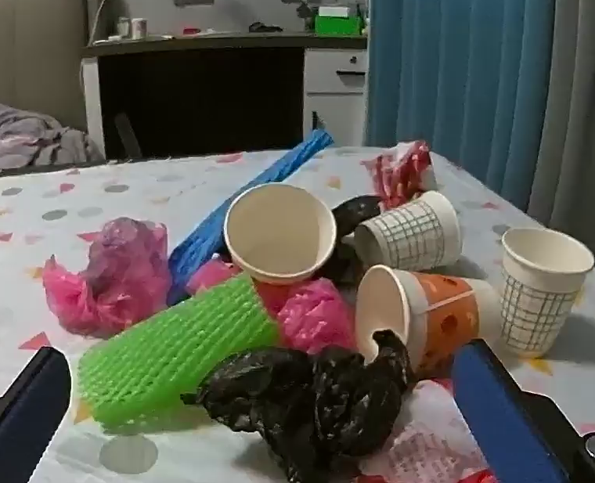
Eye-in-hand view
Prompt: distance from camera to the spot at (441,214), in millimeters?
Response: 386 mm or so.

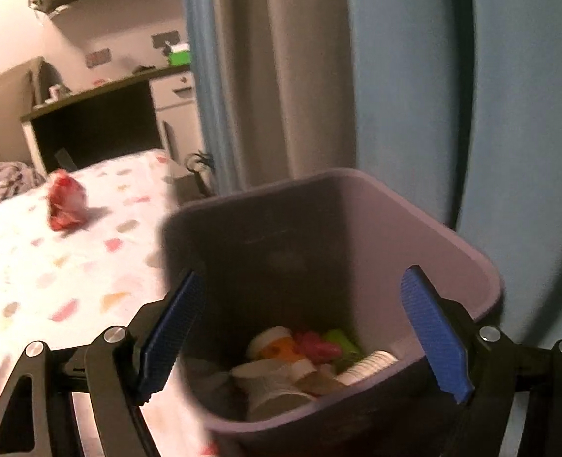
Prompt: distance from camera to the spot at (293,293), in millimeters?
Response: 407 mm or so.

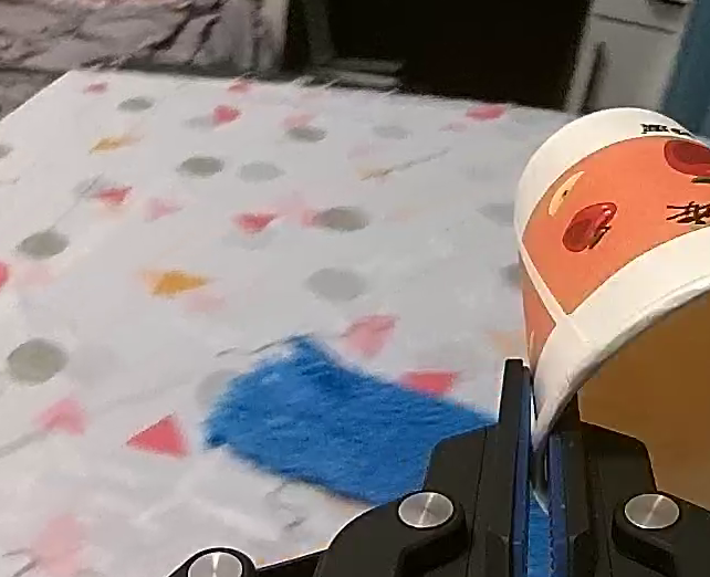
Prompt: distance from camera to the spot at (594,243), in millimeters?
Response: 111 mm or so.

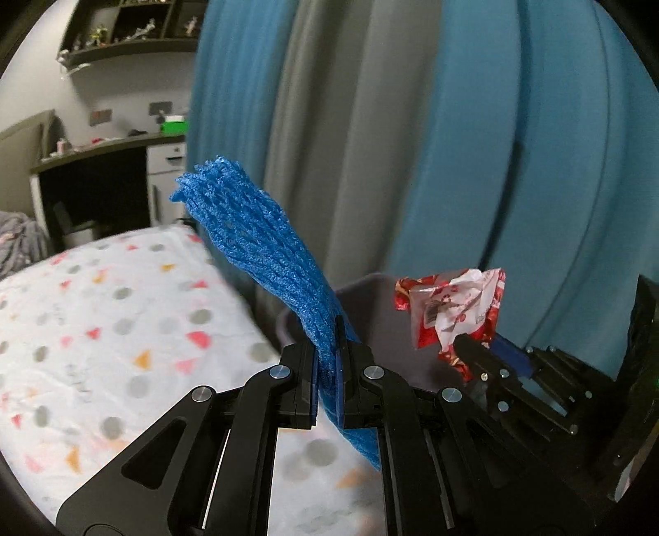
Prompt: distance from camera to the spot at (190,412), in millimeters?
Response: 54 mm or so.

